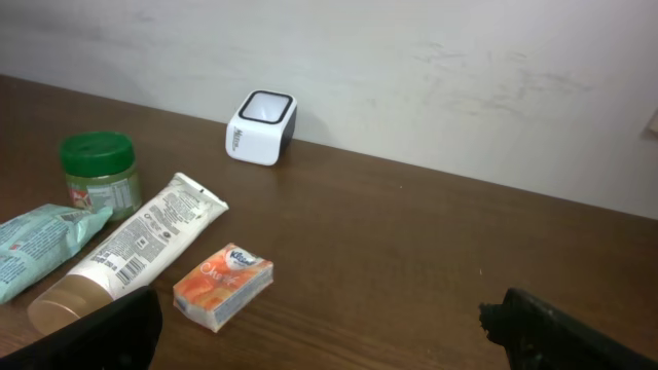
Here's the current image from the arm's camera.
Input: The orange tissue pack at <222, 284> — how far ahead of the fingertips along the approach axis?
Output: Something like 14.9 centimetres.
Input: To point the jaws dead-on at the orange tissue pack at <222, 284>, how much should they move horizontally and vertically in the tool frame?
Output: The gripper should go 8.9 centimetres left and 12.4 centimetres down.
